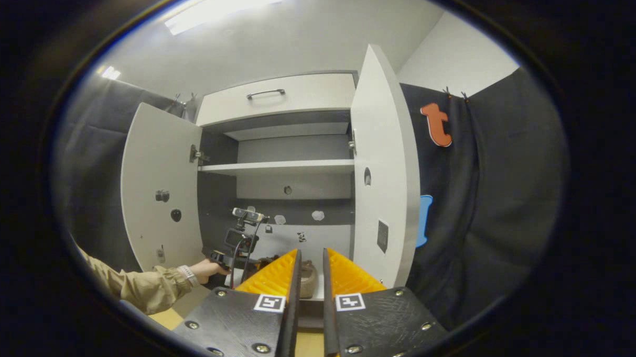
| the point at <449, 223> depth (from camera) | 62.9 cm |
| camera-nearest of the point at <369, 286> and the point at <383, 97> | the point at <369, 286> |
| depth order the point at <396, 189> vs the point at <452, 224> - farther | the point at <452, 224> |
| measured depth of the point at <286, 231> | 66.1 cm |
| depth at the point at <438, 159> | 63.5 cm |
